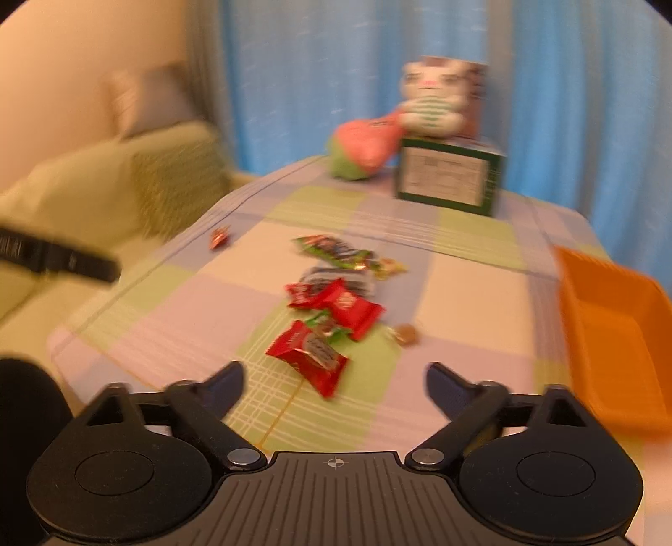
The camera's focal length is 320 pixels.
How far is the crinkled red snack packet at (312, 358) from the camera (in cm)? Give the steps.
Actual size: about 6.3 cm
Edges: (280, 335), (339, 378)
Size in the image = sqrt((339 - 280)^2 + (378 - 335)^2) = 73 px
Distance = focal length * actual size / size in the image = 320 * 6.3 / 73 = 27.6 cm
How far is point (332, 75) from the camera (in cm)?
88.5
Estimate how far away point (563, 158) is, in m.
0.63
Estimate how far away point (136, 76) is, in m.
0.99
